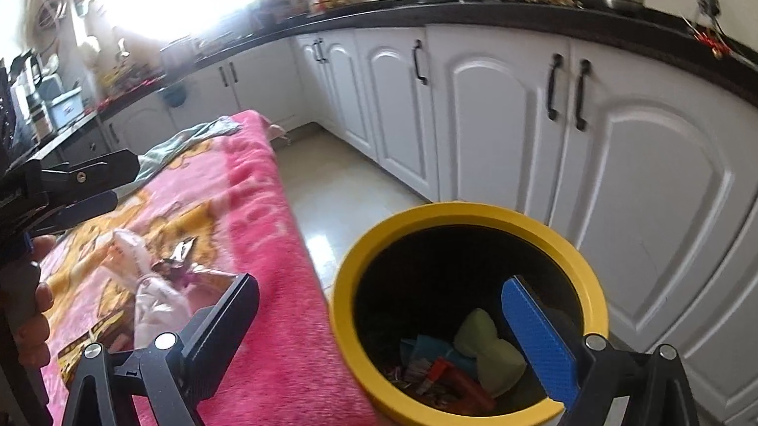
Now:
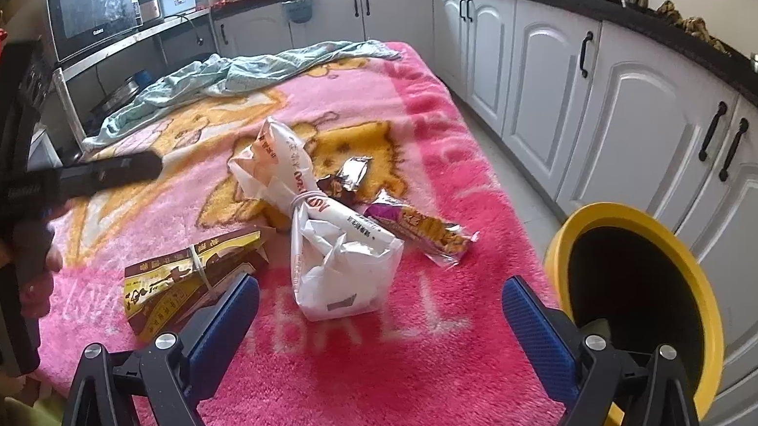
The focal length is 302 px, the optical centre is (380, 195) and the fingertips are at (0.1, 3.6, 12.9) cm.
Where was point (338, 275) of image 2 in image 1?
[155, 327]
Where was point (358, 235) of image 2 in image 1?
[163, 299]
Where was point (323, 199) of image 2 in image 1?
[149, 279]
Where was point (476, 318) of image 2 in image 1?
[249, 343]
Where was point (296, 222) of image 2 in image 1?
[137, 299]
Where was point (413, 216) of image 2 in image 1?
[207, 277]
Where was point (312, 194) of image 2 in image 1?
[145, 277]
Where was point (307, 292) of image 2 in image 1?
[140, 341]
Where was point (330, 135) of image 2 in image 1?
[171, 224]
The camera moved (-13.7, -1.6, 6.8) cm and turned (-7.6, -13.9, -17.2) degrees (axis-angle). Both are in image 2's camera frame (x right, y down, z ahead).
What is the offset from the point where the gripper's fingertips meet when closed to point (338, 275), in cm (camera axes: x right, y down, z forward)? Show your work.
In image 1: (155, 327)
Lens distortion: too large to triangulate
Depth ≈ 16.3 cm
Right of the camera ≈ -2.4 cm
Down from the camera ≈ 4.5 cm
Offset = (right, down, depth) - fingertips = (-2.4, 4.5, 16.3) - (0.1, 3.6, 12.9) = (-2.5, 0.9, 3.4) cm
If I closed now, would that point be between the fingertips? no
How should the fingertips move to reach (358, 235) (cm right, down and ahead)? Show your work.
In image 1: (163, 299)
Lens distortion: too large to triangulate
Depth ≈ 18.0 cm
Right of the camera = (x - centre x) * depth / focal length = (358 - 380) * 18.0 / 302 = -1.3 cm
Down from the camera = (y - centre y) * depth / focal length = (235 - 195) * 18.0 / 302 = 2.4 cm
Offset = (right, down, depth) - fingertips = (-1.3, 2.4, 18.0) - (0.1, 3.6, 12.9) = (-1.4, -1.2, 5.1) cm
If I closed now, would that point be between the fingertips? no
